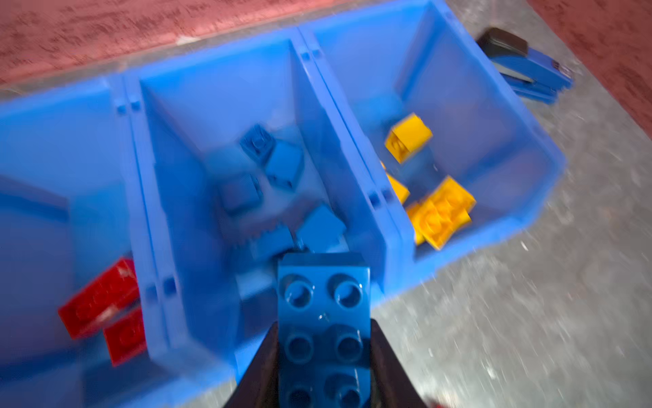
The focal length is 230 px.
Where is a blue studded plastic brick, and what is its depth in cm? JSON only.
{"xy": [324, 323], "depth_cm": 7.6}
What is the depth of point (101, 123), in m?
0.20
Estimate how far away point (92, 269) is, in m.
0.24
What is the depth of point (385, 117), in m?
0.32
